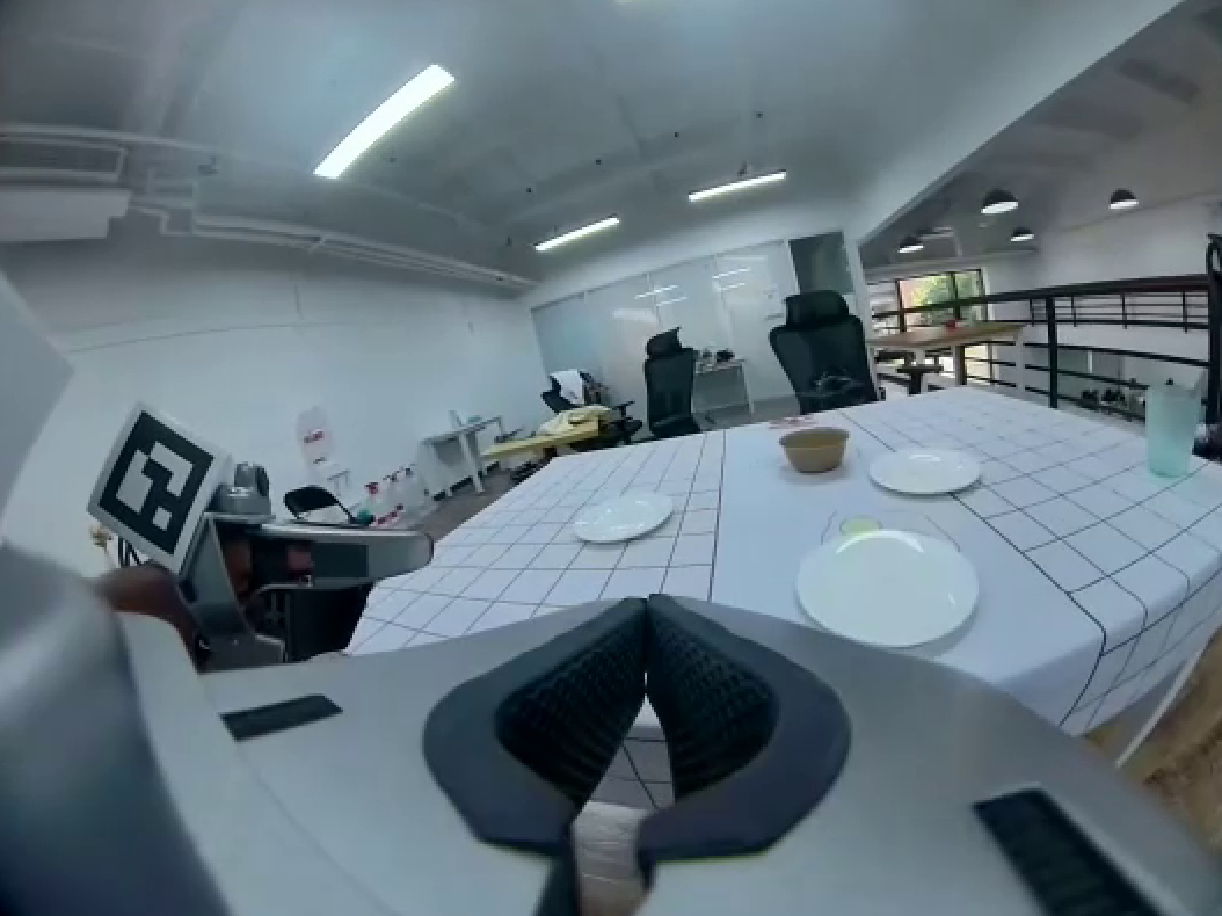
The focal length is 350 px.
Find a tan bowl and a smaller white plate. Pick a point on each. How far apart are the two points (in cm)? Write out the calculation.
Tan bowl: at (812, 451), depth: about 50.8 cm
Smaller white plate: at (912, 471), depth: about 43.6 cm
Gap across the image: about 13.3 cm
Depth gap = 50.8 - 43.6 = 7.2 cm
Straight-line distance = sqrt(gap across the image^2 + depth gap^2) = sqrt(13.3^2 + 7.2^2) = 15.1 cm
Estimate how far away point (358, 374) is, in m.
2.912
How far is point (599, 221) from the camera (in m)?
4.279
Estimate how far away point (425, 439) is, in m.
3.575
